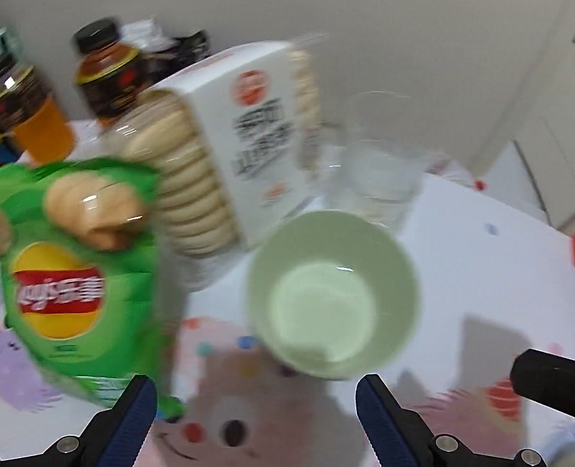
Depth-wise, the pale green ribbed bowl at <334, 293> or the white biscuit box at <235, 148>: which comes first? white biscuit box
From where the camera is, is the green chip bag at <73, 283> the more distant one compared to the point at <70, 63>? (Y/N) N
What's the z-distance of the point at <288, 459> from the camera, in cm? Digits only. 20.7
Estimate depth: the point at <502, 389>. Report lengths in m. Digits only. 0.234
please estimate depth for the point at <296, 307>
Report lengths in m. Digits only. 0.263
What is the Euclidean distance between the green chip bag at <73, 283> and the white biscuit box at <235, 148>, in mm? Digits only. 131
